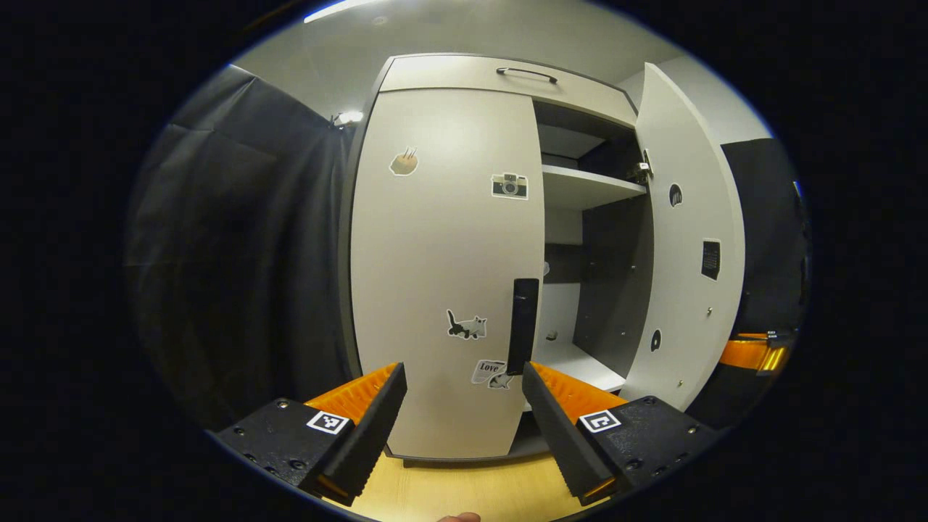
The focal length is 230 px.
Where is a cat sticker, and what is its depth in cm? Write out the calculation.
Location: (466, 325)
Endpoints: (448, 323), (486, 331)
Size in pixels = √((486 − 448)² + (331 − 323)²) = 39 px
Physical size ≈ 5.0 cm
Distance = focal length × physical size ÷ size in pixels = 230 × 5.0 ÷ 39 = 29.5 cm
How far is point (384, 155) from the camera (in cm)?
25.9
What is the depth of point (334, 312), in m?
0.951
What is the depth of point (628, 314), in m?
0.383
